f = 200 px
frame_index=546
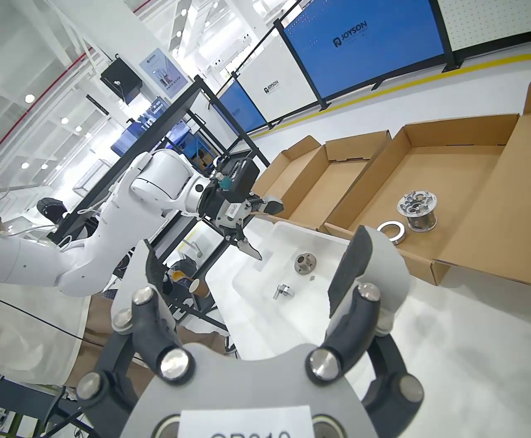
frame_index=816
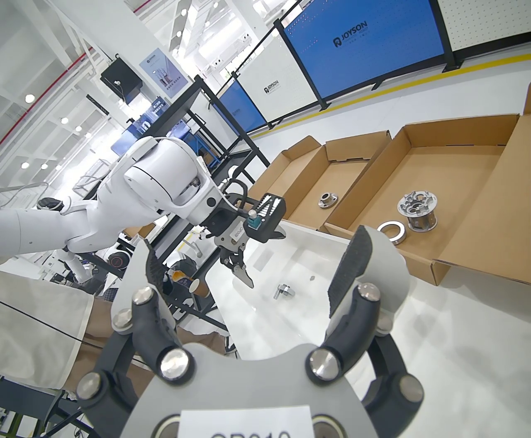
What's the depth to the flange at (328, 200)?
21.7 in
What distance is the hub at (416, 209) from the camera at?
13.0 in
